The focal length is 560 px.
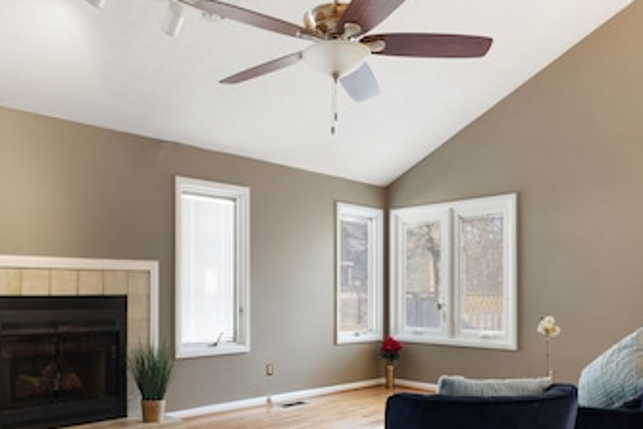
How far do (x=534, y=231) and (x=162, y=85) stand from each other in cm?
394

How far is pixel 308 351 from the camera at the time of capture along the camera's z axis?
620 cm

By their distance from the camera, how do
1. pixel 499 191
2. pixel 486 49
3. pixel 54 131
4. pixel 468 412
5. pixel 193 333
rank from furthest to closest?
pixel 499 191 > pixel 193 333 > pixel 54 131 > pixel 486 49 > pixel 468 412

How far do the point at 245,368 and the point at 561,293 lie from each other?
129 inches

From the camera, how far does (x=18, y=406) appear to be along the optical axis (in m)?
4.00

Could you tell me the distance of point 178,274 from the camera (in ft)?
16.9

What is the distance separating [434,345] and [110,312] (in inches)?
148

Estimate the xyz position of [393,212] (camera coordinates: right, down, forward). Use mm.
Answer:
(886, 15, 7212)

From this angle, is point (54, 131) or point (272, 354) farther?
point (272, 354)

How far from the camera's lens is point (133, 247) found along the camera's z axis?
4.89 m

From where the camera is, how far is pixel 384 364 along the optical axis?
6.99 meters

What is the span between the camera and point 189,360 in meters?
5.12

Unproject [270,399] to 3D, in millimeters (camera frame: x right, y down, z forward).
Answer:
(-550, 1975, 5711)

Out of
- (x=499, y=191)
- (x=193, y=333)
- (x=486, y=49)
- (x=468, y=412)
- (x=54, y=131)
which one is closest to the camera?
(x=468, y=412)

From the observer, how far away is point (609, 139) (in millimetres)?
5658

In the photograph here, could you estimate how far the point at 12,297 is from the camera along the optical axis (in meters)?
4.07

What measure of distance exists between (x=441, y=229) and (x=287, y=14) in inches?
137

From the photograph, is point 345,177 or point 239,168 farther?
point 345,177

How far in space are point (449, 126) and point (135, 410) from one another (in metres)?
4.45

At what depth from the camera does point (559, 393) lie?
185 centimetres

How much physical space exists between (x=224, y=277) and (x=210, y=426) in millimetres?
1525

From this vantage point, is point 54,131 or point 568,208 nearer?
point 54,131

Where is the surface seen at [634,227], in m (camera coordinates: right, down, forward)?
(2.86, 0.16, 5.42)
